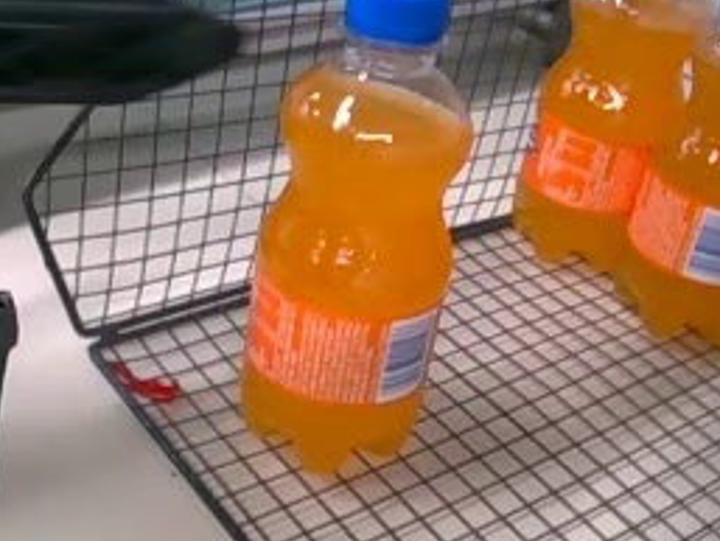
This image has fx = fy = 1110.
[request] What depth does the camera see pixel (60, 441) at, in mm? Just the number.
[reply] 363
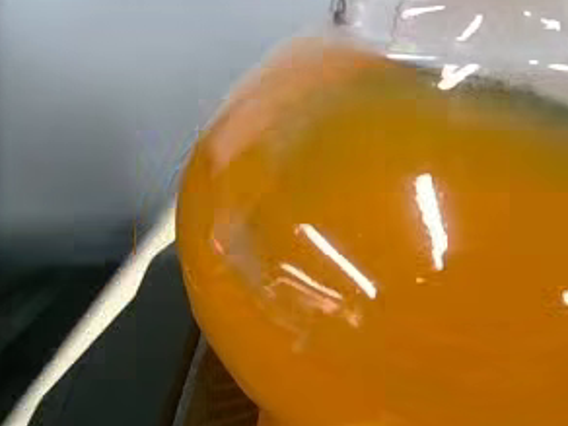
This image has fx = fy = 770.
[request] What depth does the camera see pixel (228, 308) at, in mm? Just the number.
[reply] 65
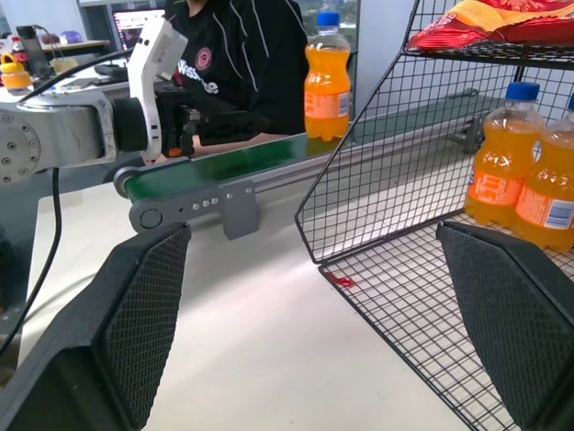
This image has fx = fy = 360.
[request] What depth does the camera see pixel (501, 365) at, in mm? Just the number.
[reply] 75
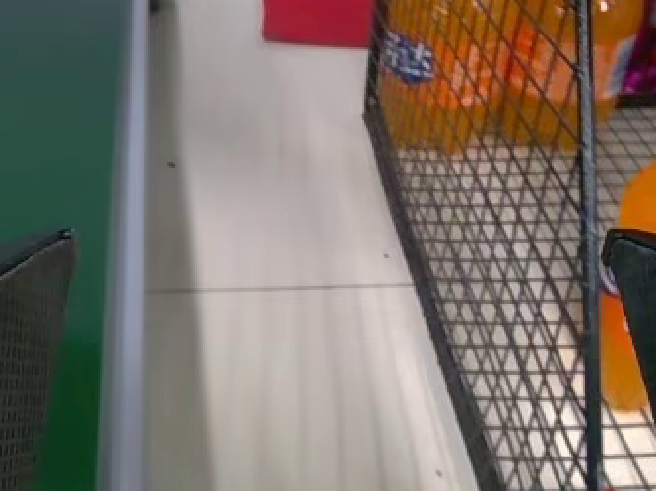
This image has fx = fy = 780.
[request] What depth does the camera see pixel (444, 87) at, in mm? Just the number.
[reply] 375
